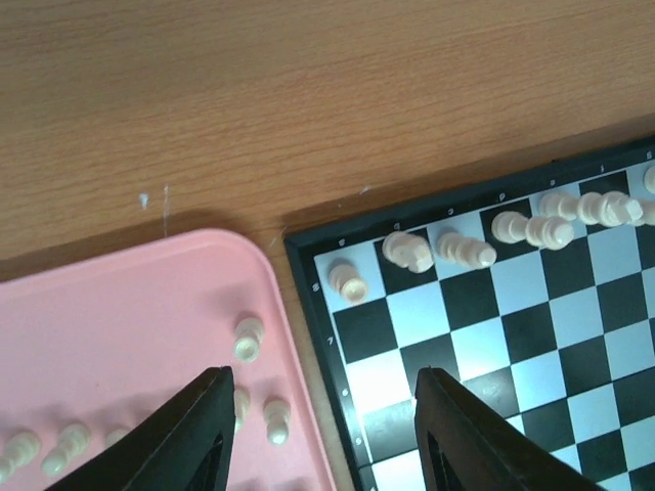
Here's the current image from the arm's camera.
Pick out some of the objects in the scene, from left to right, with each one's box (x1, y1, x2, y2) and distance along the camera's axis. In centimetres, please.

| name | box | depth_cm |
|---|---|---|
| pink tray | [0, 230, 335, 491] | 21.9 |
| white chess piece | [41, 422, 91, 477] | 21.4 |
| white chess piece | [104, 428, 129, 448] | 22.3 |
| white chess piece | [233, 317, 264, 363] | 21.4 |
| white chess piece | [264, 399, 291, 446] | 22.7 |
| black and white chessboard | [287, 137, 655, 491] | 23.9 |
| white chess piece | [330, 264, 368, 305] | 19.5 |
| white chess piece | [382, 231, 434, 273] | 19.0 |
| white chess piece | [436, 232, 497, 269] | 18.8 |
| white chess piece | [491, 212, 528, 243] | 21.3 |
| white chess piece | [525, 216, 574, 251] | 18.0 |
| white chess piece | [539, 192, 579, 221] | 21.2 |
| white chess piece | [577, 191, 643, 227] | 18.0 |
| white chess piece | [644, 166, 655, 193] | 23.2 |

